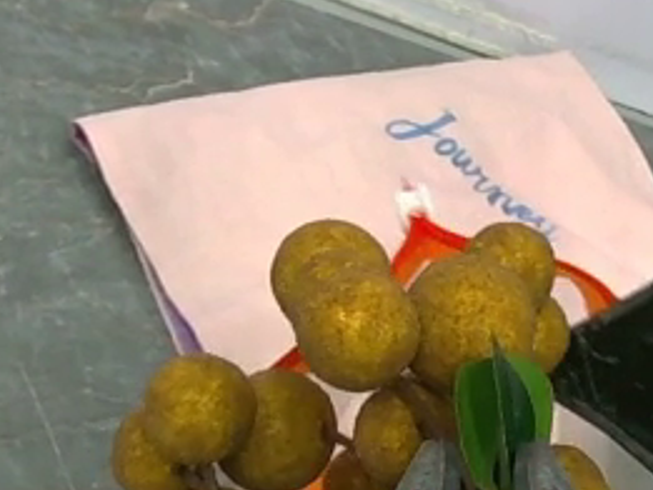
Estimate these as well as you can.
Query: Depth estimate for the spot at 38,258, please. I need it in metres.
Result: 0.469 m
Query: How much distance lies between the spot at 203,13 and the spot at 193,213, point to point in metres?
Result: 0.180 m
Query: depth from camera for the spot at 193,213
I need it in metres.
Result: 0.506 m
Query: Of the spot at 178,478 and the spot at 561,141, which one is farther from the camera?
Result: The spot at 561,141
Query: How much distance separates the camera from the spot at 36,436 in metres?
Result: 0.413 m
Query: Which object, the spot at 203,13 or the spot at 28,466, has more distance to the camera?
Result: The spot at 203,13
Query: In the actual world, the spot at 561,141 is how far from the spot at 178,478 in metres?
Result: 0.543 m
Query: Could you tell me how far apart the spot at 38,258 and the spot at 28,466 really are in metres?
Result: 0.104 m
